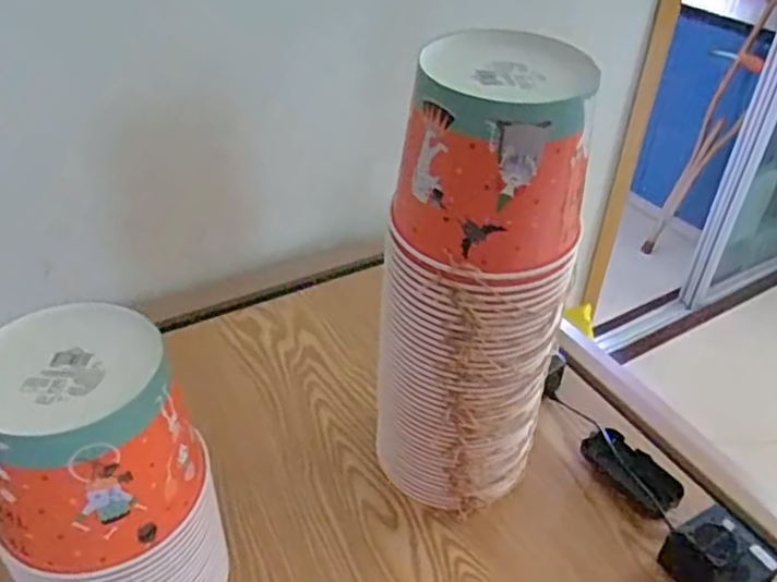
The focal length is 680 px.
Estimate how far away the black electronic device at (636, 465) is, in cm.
72.5
